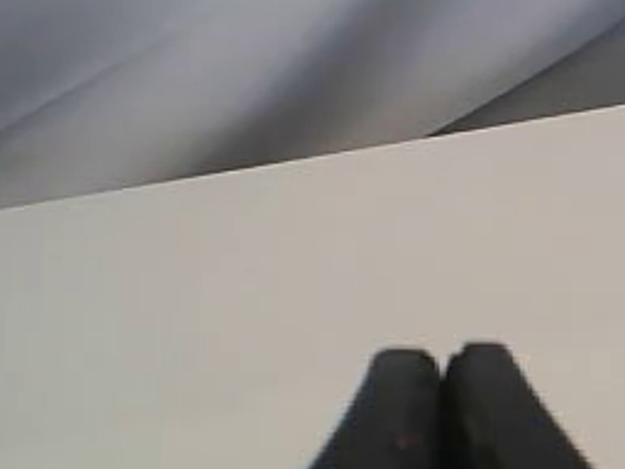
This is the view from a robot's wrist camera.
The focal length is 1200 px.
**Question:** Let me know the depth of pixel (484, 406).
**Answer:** 0.101 metres

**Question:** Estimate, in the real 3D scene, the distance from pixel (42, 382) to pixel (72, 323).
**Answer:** 0.050 metres

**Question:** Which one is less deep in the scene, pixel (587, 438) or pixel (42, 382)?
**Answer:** pixel (587, 438)

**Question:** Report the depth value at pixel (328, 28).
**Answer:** 0.959 metres

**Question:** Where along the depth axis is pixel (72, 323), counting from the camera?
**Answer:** 0.623 metres

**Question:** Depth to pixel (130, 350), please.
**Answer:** 0.584 metres

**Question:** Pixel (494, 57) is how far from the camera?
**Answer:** 0.971 metres

